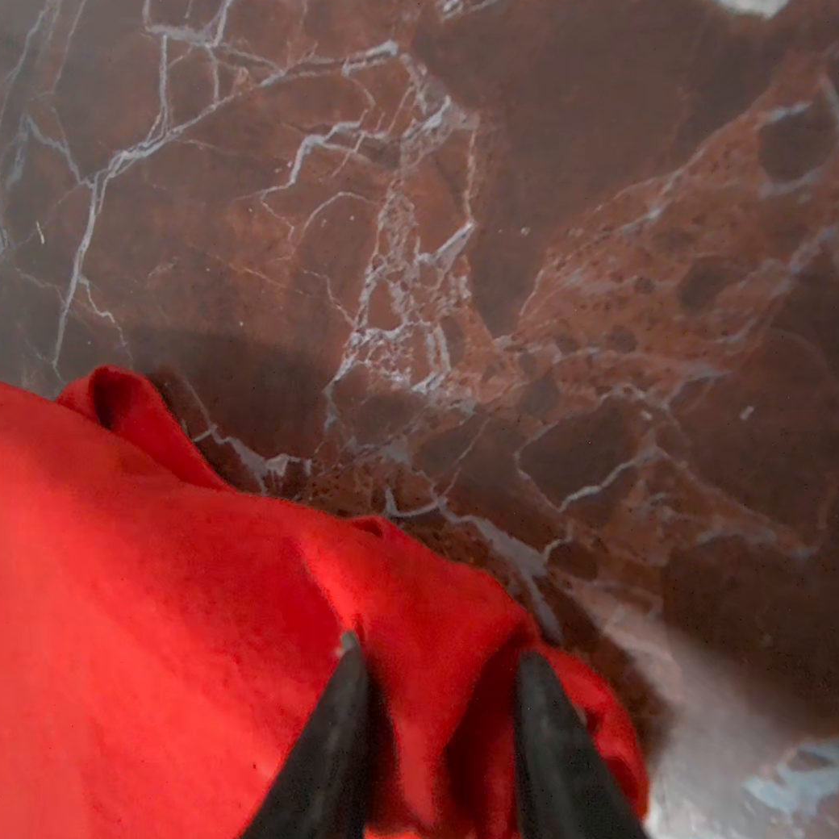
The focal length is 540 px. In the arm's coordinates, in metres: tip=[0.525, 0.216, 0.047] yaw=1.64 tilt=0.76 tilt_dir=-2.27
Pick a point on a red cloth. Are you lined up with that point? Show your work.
Red cloth: at (152, 601)
Spot straight below the gripper: (432, 675)
Gap right in the image: about -0.071 m
Gap up in the image: about 0.000 m
Image right, in the arm's axes = (cos(yaw), sin(yaw)) = (cos(1.64), sin(1.64)) = (-0.069, 0.998)
Image up, in the arm's axes = (-sin(yaw), cos(yaw)) = (-0.998, -0.069)
Move = gap right * image right + gap up * image up = -0.071 * (-0.069, 0.998) + 0.000 * (-0.998, -0.069) = (0.005, -0.071) m
Target = tip + move = (0.525, 0.216) + (0.005, -0.071) = (0.530, 0.145) m
Length of the move = sqrt(0.005^2 + (-0.071)^2) = 0.071 m
Lined up (within 0.02 m)? 0.071 >= 0.02, so no
